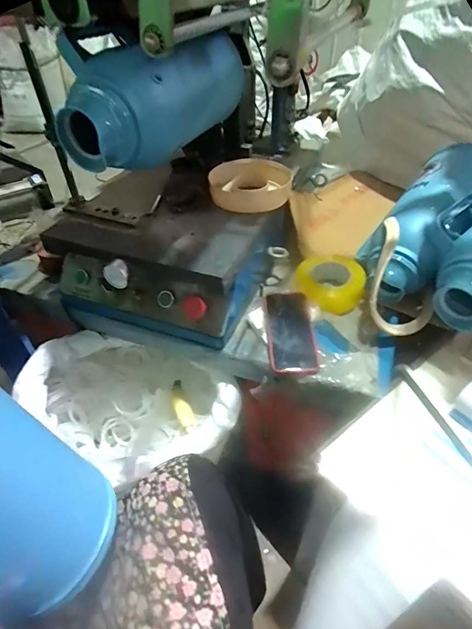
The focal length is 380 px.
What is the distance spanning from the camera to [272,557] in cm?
80.5

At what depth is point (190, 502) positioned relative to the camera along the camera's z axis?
0.419 metres

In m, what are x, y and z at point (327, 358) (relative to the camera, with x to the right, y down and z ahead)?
(0.153, 0.074, 0.628)

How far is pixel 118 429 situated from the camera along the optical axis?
0.726 metres

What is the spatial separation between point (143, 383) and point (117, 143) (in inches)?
18.65

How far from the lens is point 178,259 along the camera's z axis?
23.32 inches

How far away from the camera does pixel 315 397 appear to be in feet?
2.009

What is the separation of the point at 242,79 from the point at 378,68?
0.565 metres

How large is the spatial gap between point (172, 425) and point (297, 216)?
0.511m

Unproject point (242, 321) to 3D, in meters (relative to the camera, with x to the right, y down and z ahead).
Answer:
(0.013, 0.014, 0.691)

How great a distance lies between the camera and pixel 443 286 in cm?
56.8

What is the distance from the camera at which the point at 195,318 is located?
646mm

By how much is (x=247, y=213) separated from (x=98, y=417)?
0.502 m

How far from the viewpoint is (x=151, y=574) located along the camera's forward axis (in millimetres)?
373

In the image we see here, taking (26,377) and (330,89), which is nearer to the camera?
(26,377)

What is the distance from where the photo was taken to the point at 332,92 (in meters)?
2.331

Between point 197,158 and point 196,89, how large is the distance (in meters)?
0.231

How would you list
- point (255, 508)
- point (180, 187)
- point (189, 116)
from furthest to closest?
point (255, 508)
point (180, 187)
point (189, 116)

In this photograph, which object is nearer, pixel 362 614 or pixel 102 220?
pixel 362 614

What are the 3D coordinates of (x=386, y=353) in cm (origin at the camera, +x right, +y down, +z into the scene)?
(25.4, 6.6, 63.2)

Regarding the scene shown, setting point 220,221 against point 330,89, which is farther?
point 330,89

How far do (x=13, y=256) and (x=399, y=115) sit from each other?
1032 mm

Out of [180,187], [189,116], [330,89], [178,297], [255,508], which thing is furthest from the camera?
[330,89]
